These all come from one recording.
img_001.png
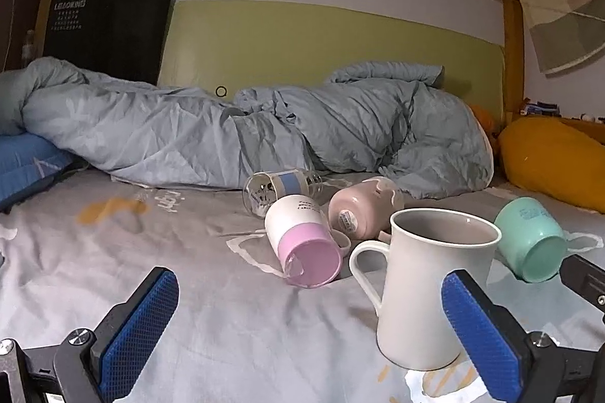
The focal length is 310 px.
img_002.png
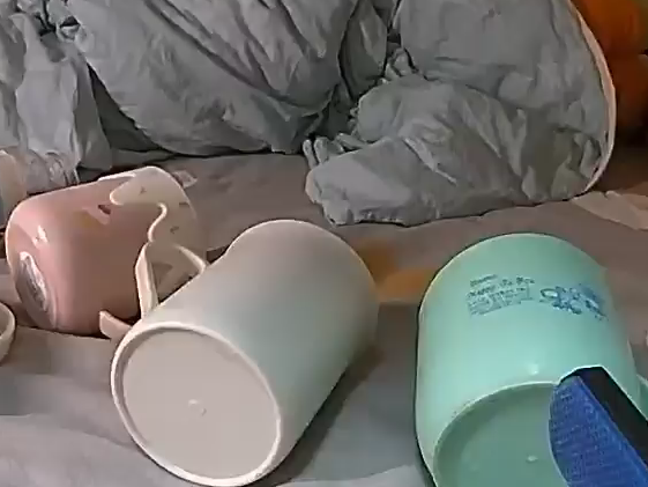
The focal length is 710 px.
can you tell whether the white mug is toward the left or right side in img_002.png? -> left
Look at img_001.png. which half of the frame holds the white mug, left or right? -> right
